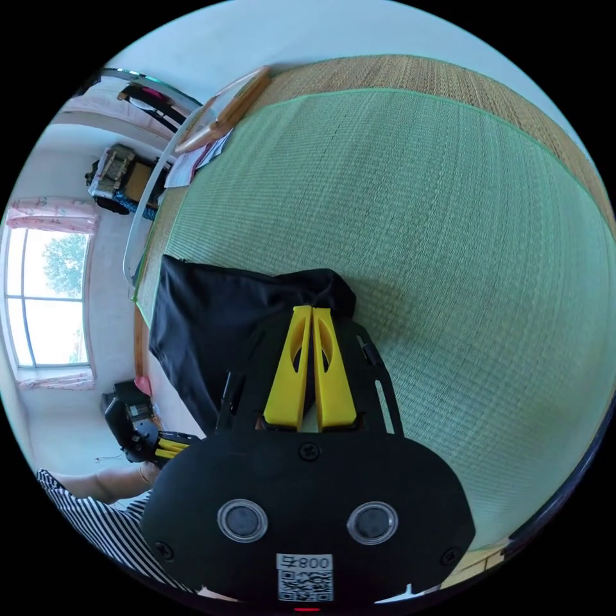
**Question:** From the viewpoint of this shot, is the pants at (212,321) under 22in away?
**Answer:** yes

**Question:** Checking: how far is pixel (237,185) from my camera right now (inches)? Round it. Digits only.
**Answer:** 15

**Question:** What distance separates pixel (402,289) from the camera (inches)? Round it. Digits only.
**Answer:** 9

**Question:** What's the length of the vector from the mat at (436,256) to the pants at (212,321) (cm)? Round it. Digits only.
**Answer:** 41

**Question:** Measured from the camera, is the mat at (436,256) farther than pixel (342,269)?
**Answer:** no

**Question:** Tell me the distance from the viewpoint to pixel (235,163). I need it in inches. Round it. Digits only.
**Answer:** 16

